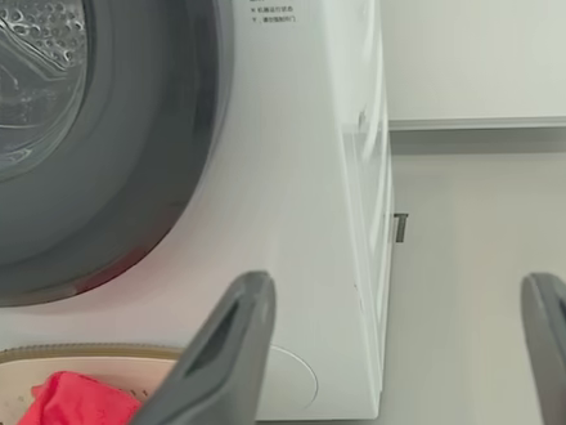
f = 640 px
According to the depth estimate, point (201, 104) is 43.5 cm from the camera.
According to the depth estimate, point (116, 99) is 45.9 cm from the camera.
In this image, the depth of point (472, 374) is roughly 70.5 cm.
